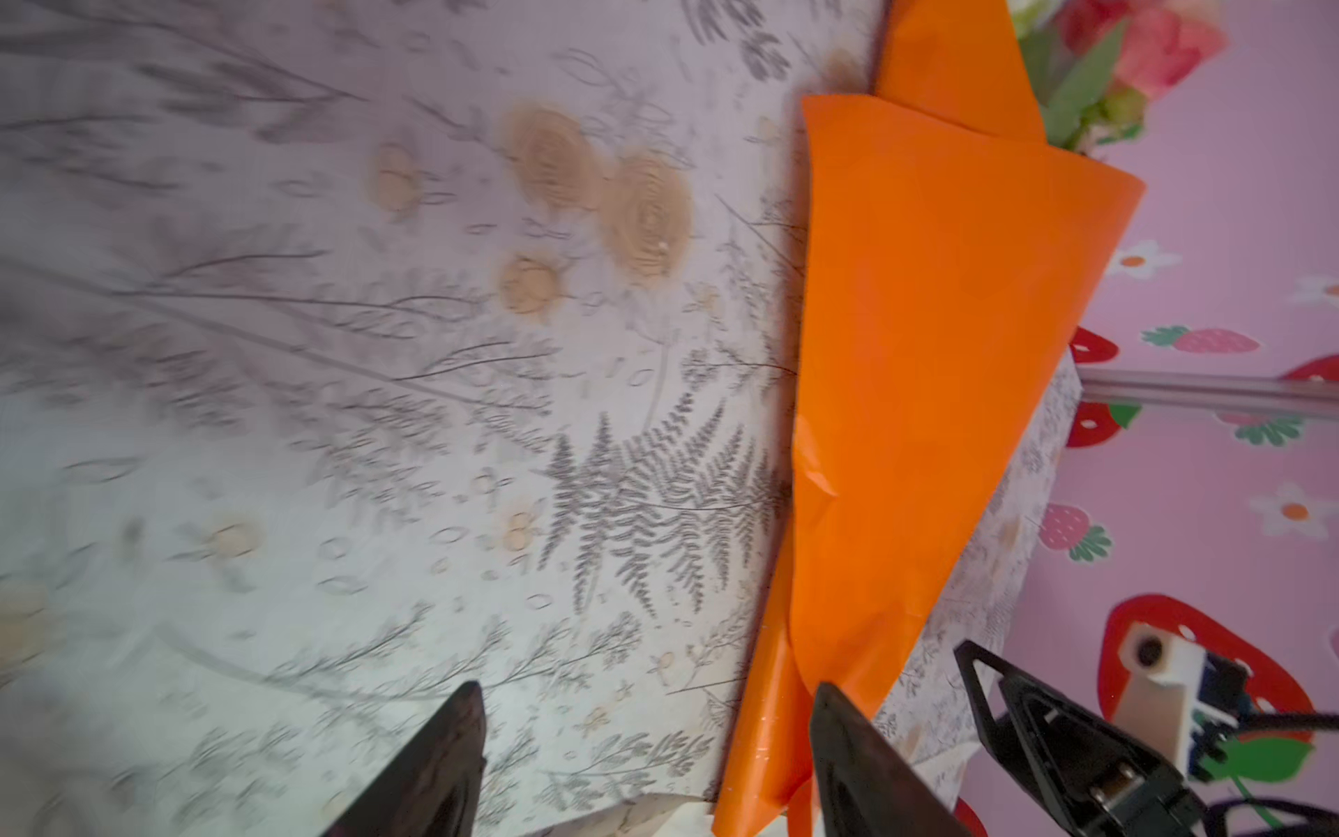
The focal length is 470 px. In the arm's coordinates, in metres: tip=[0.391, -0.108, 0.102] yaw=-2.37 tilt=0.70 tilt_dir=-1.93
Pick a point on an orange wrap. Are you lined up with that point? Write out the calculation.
Orange wrap: at (964, 224)
Where the gripper would land if lowered straight down: (489, 552)
Gap right in the picture ≈ 0.250 m
Gap up in the picture ≈ 0.127 m
Picture right, in the arm's axes = (cos(yaw), sin(yaw)) = (cos(-2.37), sin(-2.37)) = (-0.717, -0.697)
Picture up, in the arm's axes = (-sin(yaw), cos(yaw)) = (0.697, -0.717)
Move = gap right × picture right + gap up × picture up = 0.250 × (-0.717, -0.697) + 0.127 × (0.697, -0.717) = (-0.091, -0.265) m
New position = tip + move = (0.391, -0.108) + (-0.091, -0.265) = (0.300, -0.373) m
Length of the move = √((-0.091)² + (-0.265)²) = 0.280 m
Lined up (within 0.02 m)? 0.280 ≥ 0.02, so no
